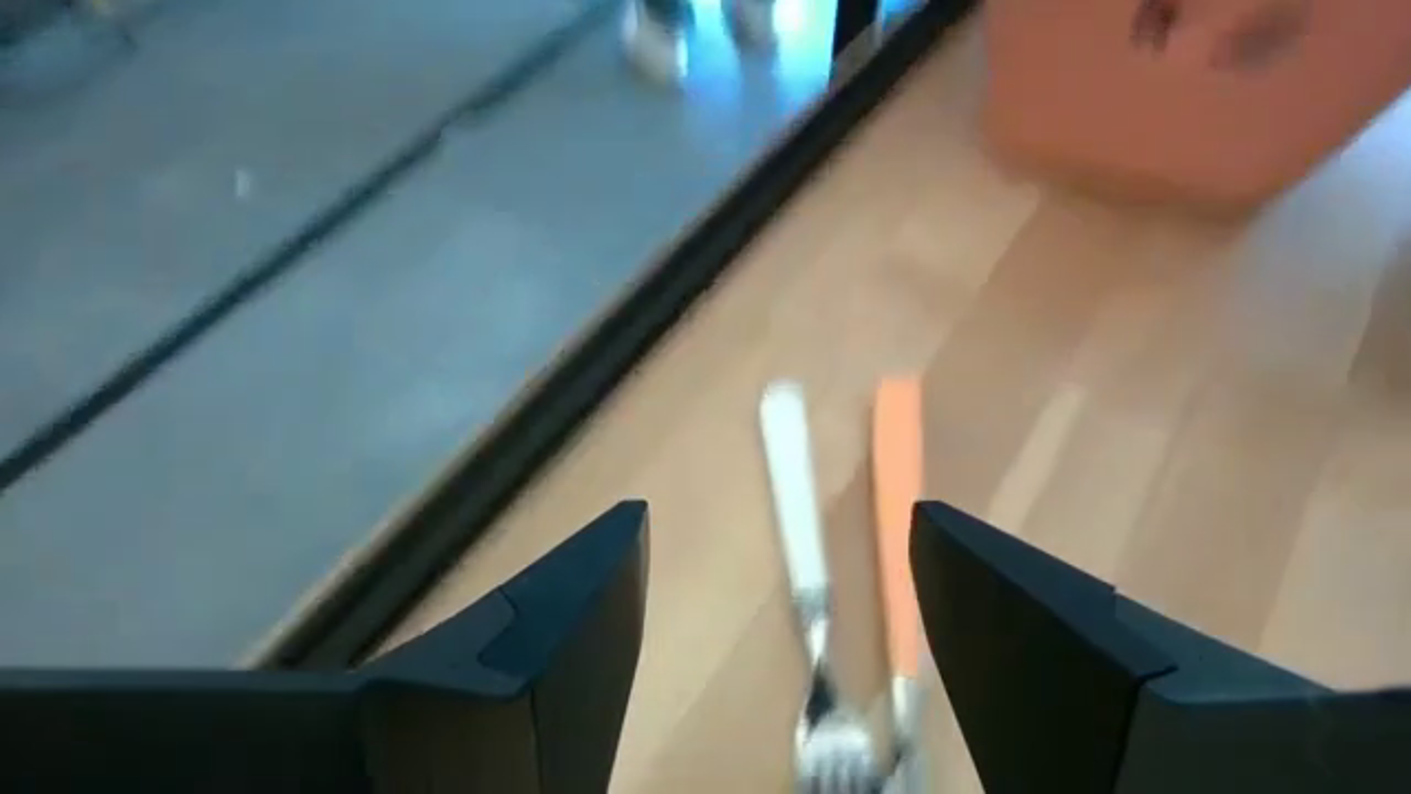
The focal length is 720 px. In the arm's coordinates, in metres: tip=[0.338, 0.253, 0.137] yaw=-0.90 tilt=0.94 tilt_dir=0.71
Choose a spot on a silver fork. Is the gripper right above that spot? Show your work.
Silver fork: pixel (834, 757)
Spot straight below the gripper: (768, 717)
Error right in the picture ≈ 0.021 m
Error up in the picture ≈ -0.012 m
Picture right, in the arm's axes = (cos(yaw), sin(yaw)) = (cos(-0.90), sin(-0.90)) = (0.622, -0.783)
Picture up, in the arm's axes = (-sin(yaw), cos(yaw)) = (0.783, 0.622)
Move = error right * picture right + error up * picture up = 0.021 * (0.622, -0.783) + (-0.012) * (0.783, 0.622) = (0.004, -0.024) m
New position = tip + move = (0.338, 0.253) + (0.004, -0.024) = (0.342, 0.229) m
Length of the move = sqrt(0.004^2 + (-0.024)^2) = 0.024 m
Lined up (within 0.02 m)? 0.024 >= 0.02, so no
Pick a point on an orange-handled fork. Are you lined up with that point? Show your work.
Orange-handled fork: pixel (898, 459)
Spot straight below the gripper: (768, 717)
Error right in the picture ≈ 0.054 m
Error up in the picture ≈ 0.092 m
Picture right, in the arm's axes = (cos(yaw), sin(yaw)) = (cos(-0.90), sin(-0.90)) = (0.622, -0.783)
Picture up, in the arm's axes = (-sin(yaw), cos(yaw)) = (0.783, 0.622)
Move = error right * picture right + error up * picture up = 0.054 * (0.622, -0.783) + 0.092 * (0.783, 0.622) = (0.106, 0.015) m
New position = tip + move = (0.338, 0.253) + (0.106, 0.015) = (0.444, 0.268) m
Length of the move = sqrt(0.106^2 + 0.015^2) = 0.107 m
Lined up (within 0.02 m)? 0.107 >= 0.02, so no
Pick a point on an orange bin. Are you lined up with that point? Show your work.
Orange bin: pixel (1182, 100)
Spot straight below the gripper: (768, 717)
Error right in the picture ≈ 0.182 m
Error up in the picture ≈ 0.227 m
Picture right, in the arm's axes = (cos(yaw), sin(yaw)) = (cos(-0.90), sin(-0.90)) = (0.622, -0.783)
Picture up, in the arm's axes = (-sin(yaw), cos(yaw)) = (0.783, 0.622)
Move = error right * picture right + error up * picture up = 0.182 * (0.622, -0.783) + 0.227 * (0.783, 0.622) = (0.291, -0.001) m
New position = tip + move = (0.338, 0.253) + (0.291, -0.001) = (0.629, 0.252) m
Length of the move = sqrt(0.291^2 + (-0.001)^2) = 0.291 m
Lined up (within 0.02 m)? 0.291 >= 0.02, so no
